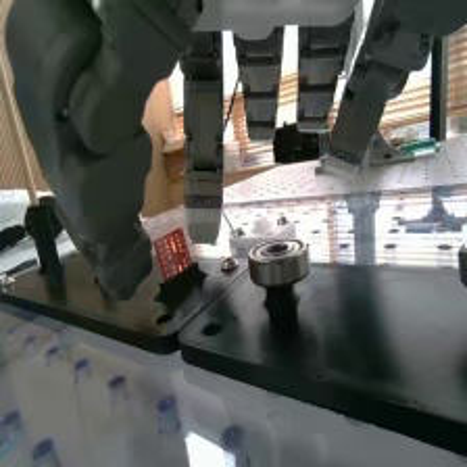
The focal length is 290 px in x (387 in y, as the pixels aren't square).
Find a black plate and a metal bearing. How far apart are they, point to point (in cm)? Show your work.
Black plate: at (386, 347), depth ≈ 8.1 cm
Metal bearing: at (276, 263), depth ≈ 10.4 cm
Gap in the image plane ≈ 3.3 cm
Depth gap = 10.4 - 8.1 = 2.3 cm
Distance = √(gap in the image plane² + depth gap²) = √(3.3² + 2.3²) = 4.0 cm
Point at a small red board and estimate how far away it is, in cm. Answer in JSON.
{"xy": [171, 251], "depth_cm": 14.7}
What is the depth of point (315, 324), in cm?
9.8
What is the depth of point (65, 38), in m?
0.062
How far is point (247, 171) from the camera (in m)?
2.890
